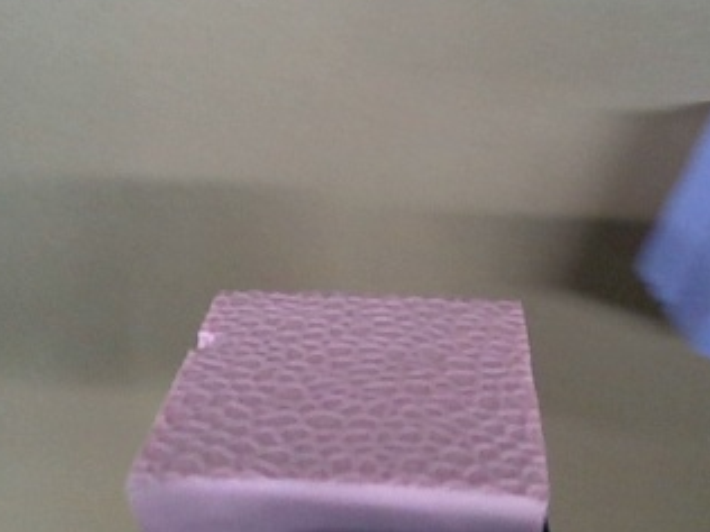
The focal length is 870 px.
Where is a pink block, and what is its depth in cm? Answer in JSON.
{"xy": [340, 477], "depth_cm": 12.0}
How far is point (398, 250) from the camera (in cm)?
28.3
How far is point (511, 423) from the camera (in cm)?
13.2
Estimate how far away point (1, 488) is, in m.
0.314
